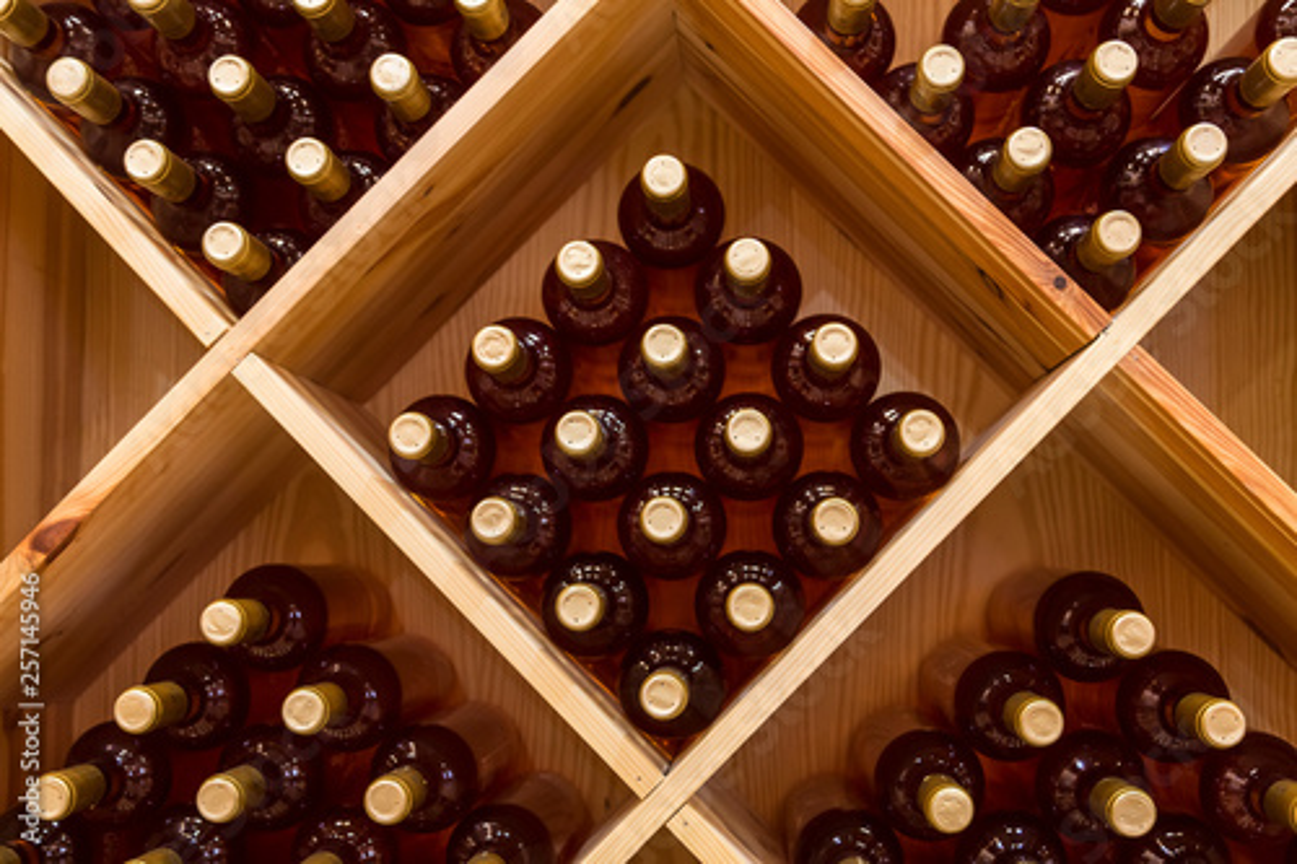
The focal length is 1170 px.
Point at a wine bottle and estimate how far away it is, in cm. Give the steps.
Pixel: (367, 691)
Edges: (284, 720), (450, 662)
Apparent size = sqrt((450 - 284)^2 + (720 - 662)^2) = 176 px
Physical size ≈ 12.2 cm
Depth = focal length * physical size / apparent size = 1170 * 12.2 / 176 = 81.1 cm
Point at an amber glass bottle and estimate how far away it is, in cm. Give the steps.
Pixel: (1085, 105)
Edges: (1054, 159), (1124, 42)
Apparent size = sqrt((1124 - 1054)^2 + (159 - 42)^2) = 136 px
Physical size ≈ 8.9 cm
Depth = focal length * physical size / apparent size = 1170 * 8.9 / 136 = 76.6 cm
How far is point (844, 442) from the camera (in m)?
0.815
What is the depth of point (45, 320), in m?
0.960
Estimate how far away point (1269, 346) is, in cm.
92.2
